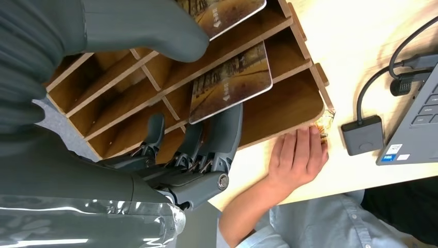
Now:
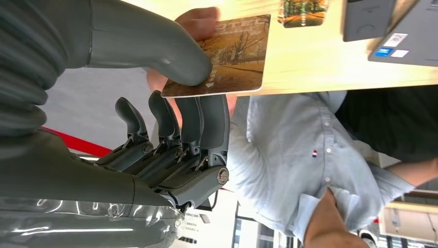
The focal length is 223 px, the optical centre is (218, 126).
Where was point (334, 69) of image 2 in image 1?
[347, 173]
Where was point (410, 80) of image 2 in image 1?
[423, 174]
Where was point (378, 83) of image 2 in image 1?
[393, 180]
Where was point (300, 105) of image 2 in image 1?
[321, 202]
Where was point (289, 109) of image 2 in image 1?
[311, 207]
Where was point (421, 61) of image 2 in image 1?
[424, 160]
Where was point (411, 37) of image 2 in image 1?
[406, 145]
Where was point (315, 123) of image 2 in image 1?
[341, 217]
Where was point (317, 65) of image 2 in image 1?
[330, 172]
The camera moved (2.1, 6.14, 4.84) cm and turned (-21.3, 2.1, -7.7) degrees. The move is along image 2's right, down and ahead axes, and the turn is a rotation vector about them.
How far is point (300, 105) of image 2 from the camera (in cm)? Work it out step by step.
In image 1: (321, 202)
Lens distortion: small
With the camera's turn undone = (321, 202) rotated by (21.3, -2.1, 7.7) degrees = (300, 128)
Parallax in y = 128 - 105 = 23 px
Pixels from centre = 128 - 126 = 2 px
Depth = (focal length * move down - pixels from centre * move ahead) / parallax = (223 * 6.14 - 2 * 4.84) / 23 = (1369.22 - 9.68) / 23 = 1359.54 / 23 = 59.1 cm
